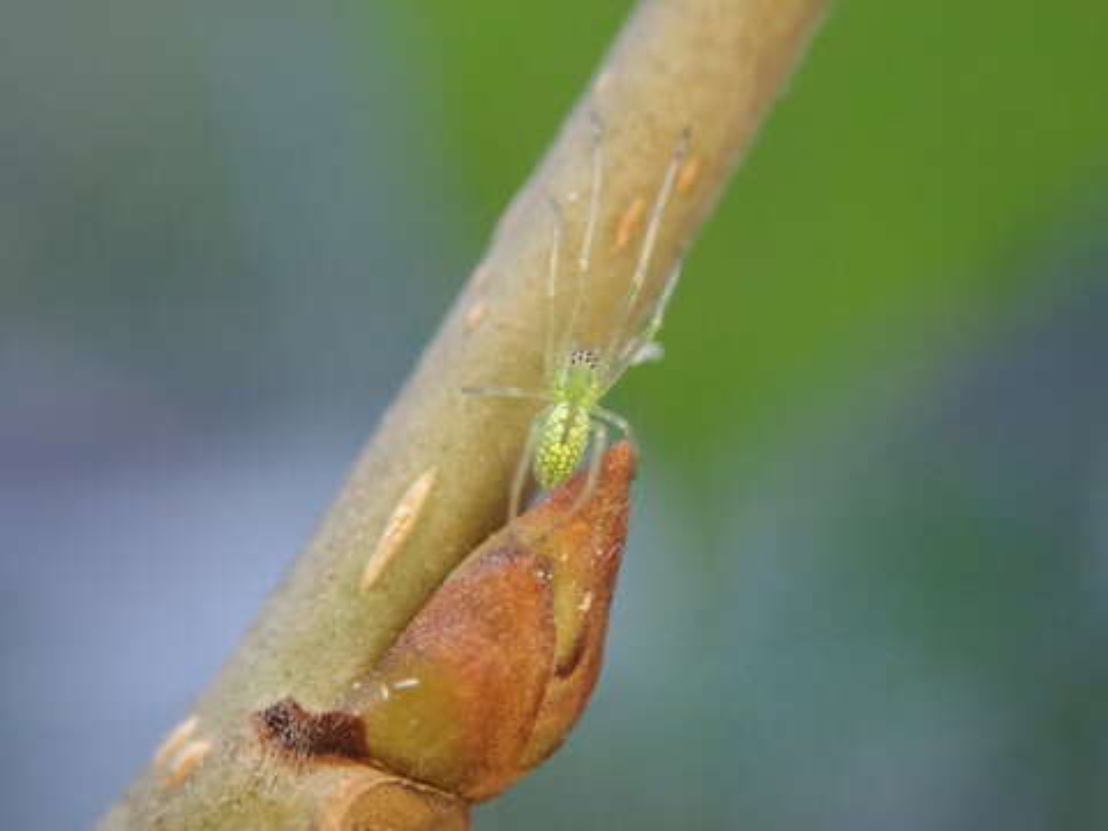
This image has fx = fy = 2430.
Input: So how long's the green spider at (592, 361) in millimeters?
Output: ~11 millimetres
